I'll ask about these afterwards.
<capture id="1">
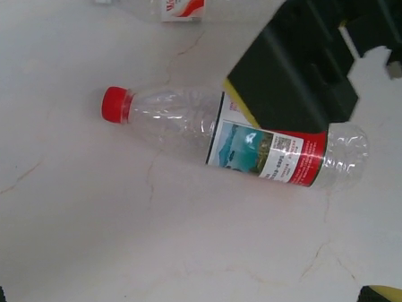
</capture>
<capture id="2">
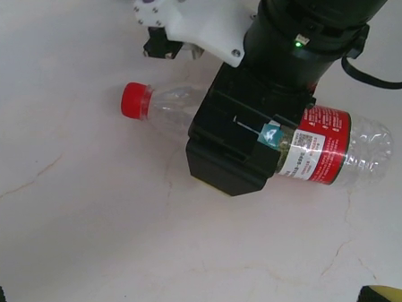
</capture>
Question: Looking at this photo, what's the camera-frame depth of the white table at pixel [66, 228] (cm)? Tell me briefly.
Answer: The depth is 29.3 centimetres.

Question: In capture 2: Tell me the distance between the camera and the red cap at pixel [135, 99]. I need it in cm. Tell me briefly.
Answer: Somewhere near 30.7 centimetres.

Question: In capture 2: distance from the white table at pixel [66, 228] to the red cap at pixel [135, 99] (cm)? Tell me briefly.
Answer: The distance is about 12.6 centimetres.

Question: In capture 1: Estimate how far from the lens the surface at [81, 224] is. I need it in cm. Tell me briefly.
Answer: It's about 29.5 centimetres away.

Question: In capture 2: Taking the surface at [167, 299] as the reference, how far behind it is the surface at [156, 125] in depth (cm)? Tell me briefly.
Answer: My estimate is 4.9 centimetres.

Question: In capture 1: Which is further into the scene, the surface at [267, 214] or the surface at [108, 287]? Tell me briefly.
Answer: My answer is the surface at [267, 214].

